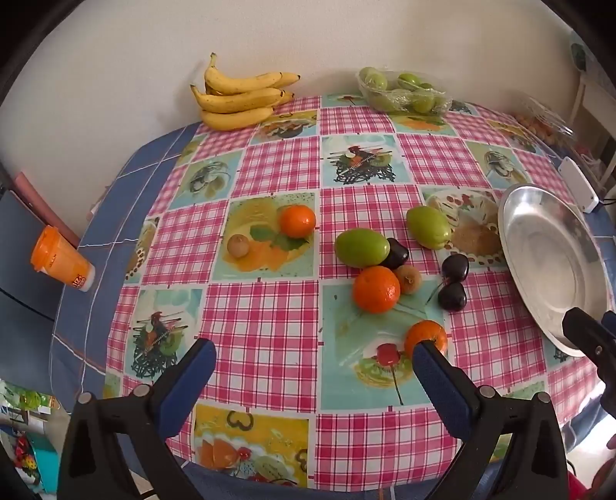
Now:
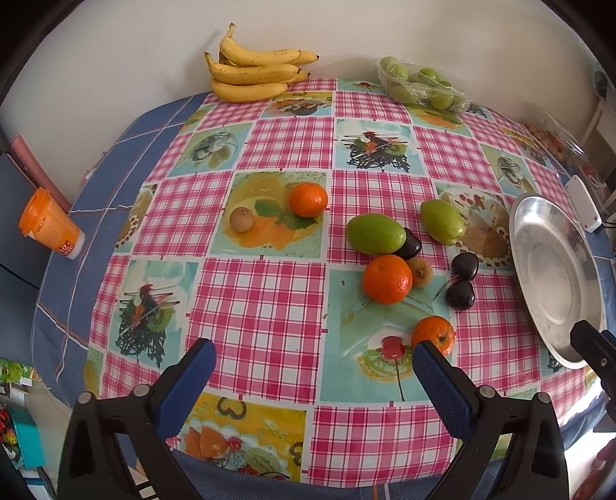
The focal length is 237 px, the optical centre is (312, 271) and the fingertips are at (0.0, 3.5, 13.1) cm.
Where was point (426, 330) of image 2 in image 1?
[417, 335]
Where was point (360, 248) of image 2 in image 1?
[348, 262]
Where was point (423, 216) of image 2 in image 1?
[410, 224]
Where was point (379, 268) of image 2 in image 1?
[366, 280]
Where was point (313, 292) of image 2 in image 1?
[309, 308]
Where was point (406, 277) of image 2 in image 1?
[392, 286]
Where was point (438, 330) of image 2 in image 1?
[429, 334]
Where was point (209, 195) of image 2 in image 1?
[207, 225]
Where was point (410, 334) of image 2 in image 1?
[403, 340]
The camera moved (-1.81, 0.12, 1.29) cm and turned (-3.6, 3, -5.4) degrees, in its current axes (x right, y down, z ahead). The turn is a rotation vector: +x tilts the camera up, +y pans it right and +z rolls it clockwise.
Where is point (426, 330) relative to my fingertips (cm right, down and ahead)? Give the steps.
Same point in image 1: (417, 335)
Lens distortion: too large to triangulate
Depth by eye ≈ 15.9 cm
Right of the camera ≈ 8.6 cm
Down from the camera ≈ 4.4 cm
From the fingertips = (right, down, depth) - fingertips = (8.6, 4.4, 15.9) - (0.0, 3.5, 13.1) = (8.6, 0.9, 2.8) cm
Is that point where the fingertips would close? no
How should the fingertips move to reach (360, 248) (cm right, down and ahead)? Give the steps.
Same point in image 1: (348, 262)
Lens distortion: small
Without the rotation = (348, 262) rotated by (3.6, -3, 5.4) degrees = (337, 250)
Disparity in x = 337 - 360 = -23 px
Pixels from centre = 337 - 312 = 25 px
Depth = (focal length * move right - pixels from centre * move ahead) / disparity = (237 * (-1.81) - 25 * 1.29) / (-23) = (-428.97 - 32.25) / (-23) = -461.22 / (-23) = 20.1 cm
Right of the camera = (x - centre x) * depth / focal length = (360 - 312) * 20.1 / 237 = 4.1 cm
Down from the camera = (y - centre y) * depth / focal length = (248 - 271) * 20.1 / 237 = -2.0 cm
From the fingertips = (right, down, depth) - fingertips = (4.1, -2.0, 20.1) - (0.0, 3.5, 13.1) = (4.1, -5.5, 7.0) cm
Is that point where the fingertips would close? no
